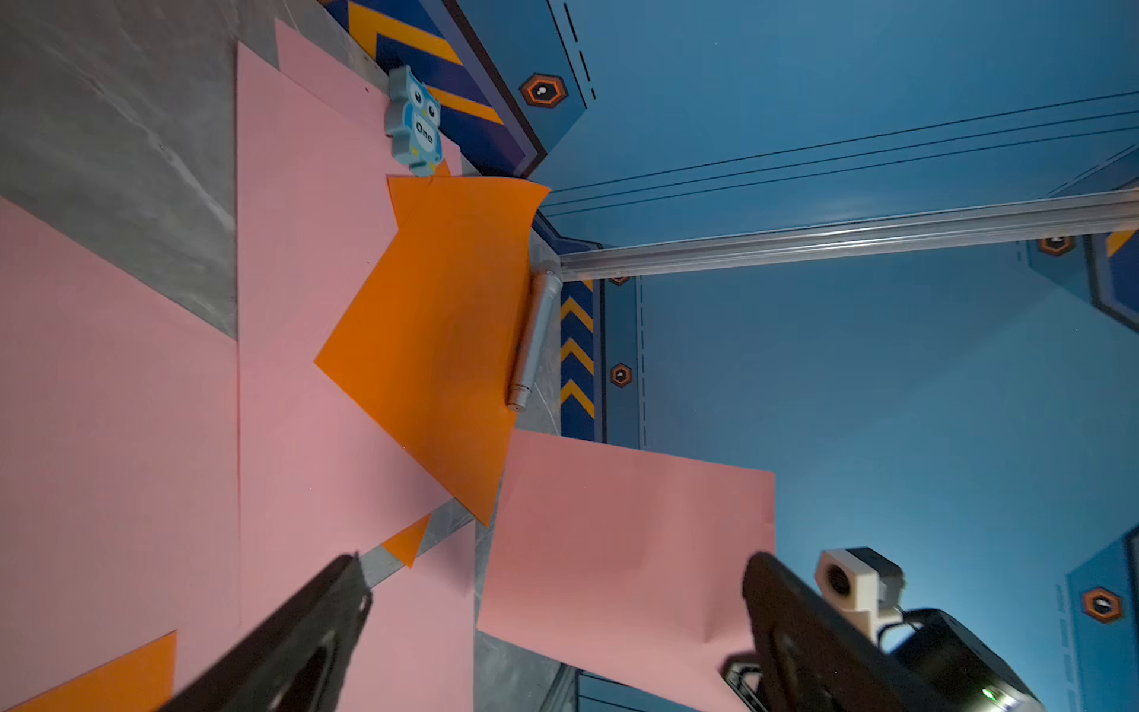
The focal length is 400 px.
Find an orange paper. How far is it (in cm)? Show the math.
Location: (421, 347)
Edge pixels: (407, 451), (445, 177)
Size in the image = sqrt((445 - 407)^2 + (451 - 177)^2) = 277 px
True size ≈ 25.3 cm
Distance = focal length * true size / size in the image = 400 * 25.3 / 277 = 36.5 cm
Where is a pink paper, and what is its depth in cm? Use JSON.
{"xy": [626, 532], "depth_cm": 30.2}
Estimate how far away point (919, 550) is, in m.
0.63
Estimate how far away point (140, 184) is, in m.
0.18
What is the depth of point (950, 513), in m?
0.62
